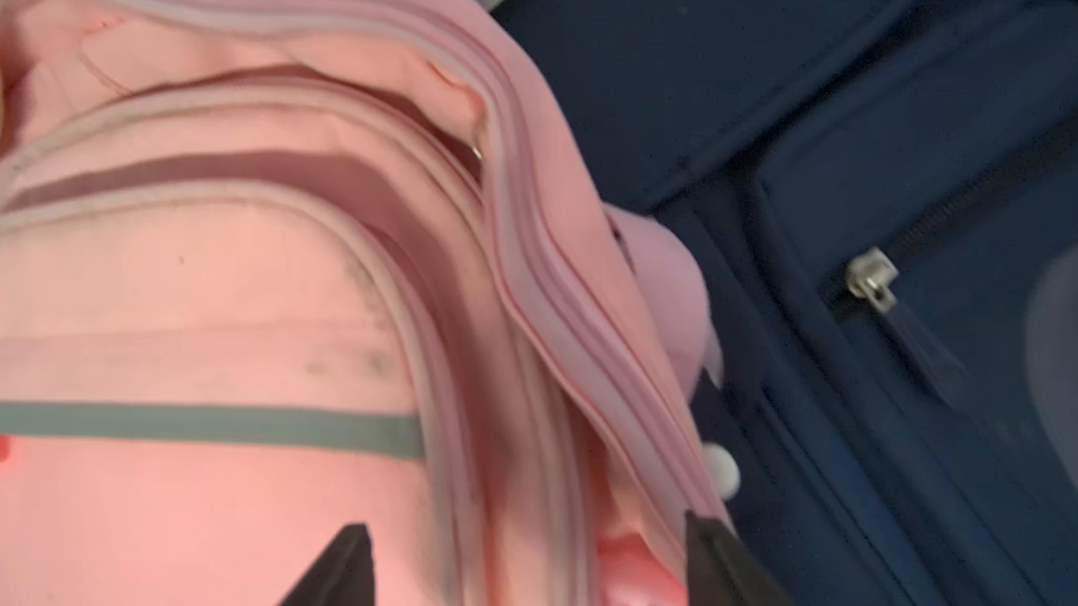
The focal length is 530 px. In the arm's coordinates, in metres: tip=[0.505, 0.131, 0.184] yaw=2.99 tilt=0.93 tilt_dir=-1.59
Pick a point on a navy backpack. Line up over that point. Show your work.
Navy backpack: at (839, 19)
Spot straight below the gripper: (505, 548)
Gap right in the picture ≈ 0.108 m
Gap up in the picture ≈ 0.140 m
Picture right, in the arm's axes = (cos(yaw), sin(yaw)) = (cos(2.99), sin(2.99)) = (-0.989, 0.151)
Picture up, in the arm's axes = (-sin(yaw), cos(yaw)) = (-0.151, -0.989)
Move = gap right × picture right + gap up × picture up = 0.108 × (-0.989, 0.151) + 0.140 × (-0.151, -0.989) = (-0.128, -0.122) m
Target = tip + move = (0.505, 0.131) + (-0.128, -0.122) = (0.377, 0.009) m
Distance to move = √((-0.128)² + (-0.122)²) = 0.177 m
Lined up before moving (within 0.02 m)? 0.177 ≥ 0.02, so no
